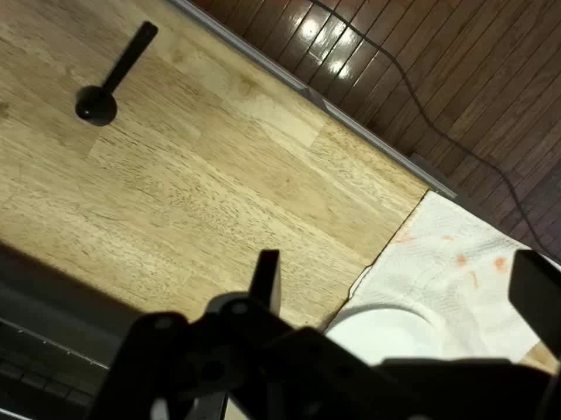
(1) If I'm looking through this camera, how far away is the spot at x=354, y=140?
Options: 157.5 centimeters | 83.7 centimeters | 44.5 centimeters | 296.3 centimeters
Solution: 44.5 centimeters
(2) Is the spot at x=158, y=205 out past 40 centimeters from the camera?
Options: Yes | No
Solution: Yes
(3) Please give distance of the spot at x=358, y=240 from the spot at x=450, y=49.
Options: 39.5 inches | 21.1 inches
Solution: 39.5 inches
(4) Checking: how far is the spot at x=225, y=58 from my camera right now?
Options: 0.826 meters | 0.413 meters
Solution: 0.413 meters
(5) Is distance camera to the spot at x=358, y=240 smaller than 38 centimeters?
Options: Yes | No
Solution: No
